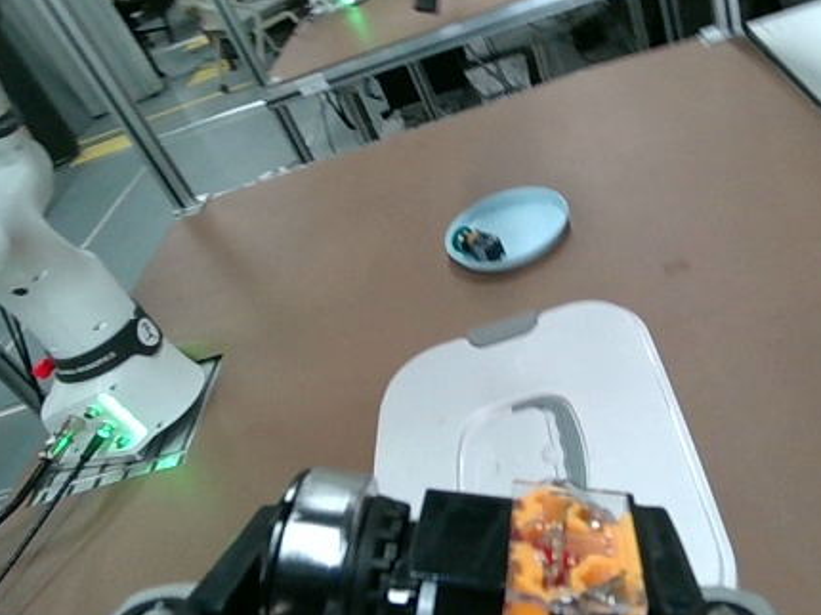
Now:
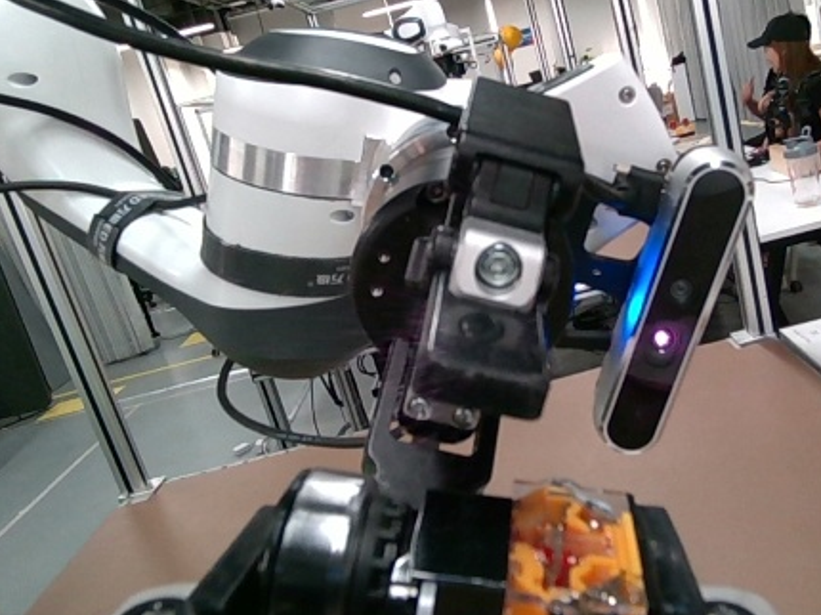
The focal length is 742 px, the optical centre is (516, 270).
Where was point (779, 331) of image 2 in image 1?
[747, 26]
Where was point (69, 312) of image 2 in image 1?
[92, 50]
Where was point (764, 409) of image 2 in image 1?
[719, 98]
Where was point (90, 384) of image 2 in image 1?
[128, 117]
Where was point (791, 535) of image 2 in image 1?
[722, 195]
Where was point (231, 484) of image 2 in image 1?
[267, 193]
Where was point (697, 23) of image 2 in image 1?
out of view
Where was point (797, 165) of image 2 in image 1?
out of view
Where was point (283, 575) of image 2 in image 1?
on the gripper
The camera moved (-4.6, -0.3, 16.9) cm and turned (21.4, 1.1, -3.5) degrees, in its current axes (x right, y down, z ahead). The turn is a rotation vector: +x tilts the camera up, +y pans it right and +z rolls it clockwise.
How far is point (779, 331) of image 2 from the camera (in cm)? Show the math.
In image 1: (747, 26)
Lens distortion: small
Without the rotation = (747, 26) rotated by (-21.4, -1.1, 3.5) degrees = (727, 325)
Disparity in x = 727 - 779 = -52 px
Pixels from centre = 727 - 516 = 211 px
Depth = (focal length × move right - pixels from centre × move ahead) / disparity = (742 × (-4.6) - 211 × 16.9) / (-52) = (-3413.2 - 3565.9) / (-52) = -6979.1 / (-52) = 134.2 cm
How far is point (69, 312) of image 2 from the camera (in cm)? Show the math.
In image 1: (92, 50)
Lens distortion: small
Without the rotation = (92, 50) rotated by (-21.4, -1.1, 3.5) degrees = (98, 308)
Disparity in x = 98 - 69 = 29 px
Pixels from centre = 98 - 516 = -418 px
Depth = (focal length × move right - pixels from centre × move ahead) / disparity = (742 × (-4.6) - (-418) × 16.9) / 29 = (-3413.2 - (-7064.2)) / 29 = 3651 / 29 = 125.9 cm
